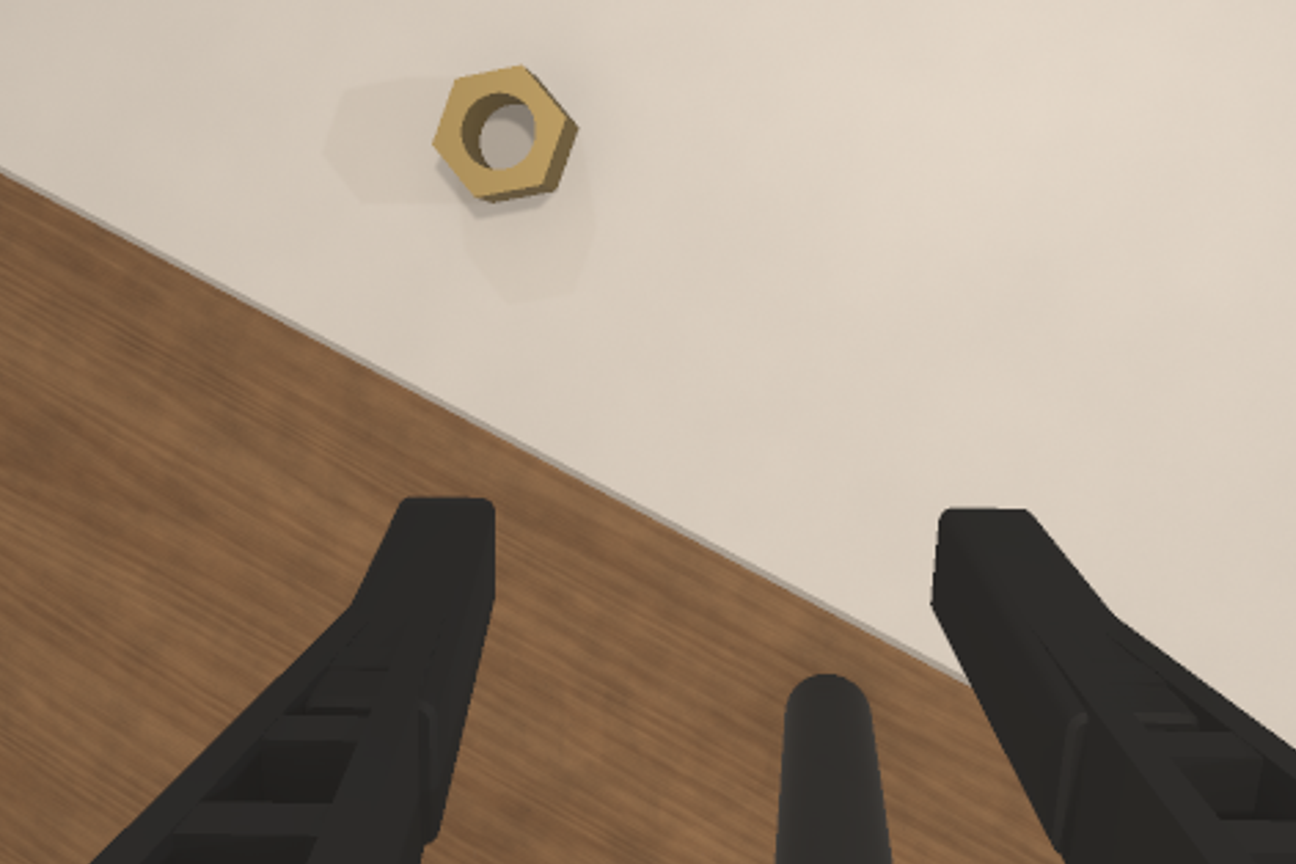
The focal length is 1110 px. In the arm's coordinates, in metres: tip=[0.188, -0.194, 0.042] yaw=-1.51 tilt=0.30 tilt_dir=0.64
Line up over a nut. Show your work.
Nut: pixel (480, 108)
Where the gripper would land: (764, 430)
Gap right in the image ≈ -0.062 m
Gap up in the image ≈ 0.068 m
Image right, in the arm's axes = (cos(yaw), sin(yaw)) = (cos(-1.51), sin(-1.51)) = (0.061, -0.998)
Image up, in the arm's axes = (-sin(yaw), cos(yaw)) = (0.998, 0.061)
Move = gap right × image right + gap up × image up = -0.062 × (0.061, -0.998) + 0.068 × (0.998, 0.061) = (0.064, 0.066) m
Target = tip + move = (0.188, -0.194) + (0.064, 0.066) = (0.252, -0.128) m
Distance to move = √(0.064² + 0.066²) = 0.092 m
Lined up already (within 0.02 m)? 0.092 ≥ 0.02, so no
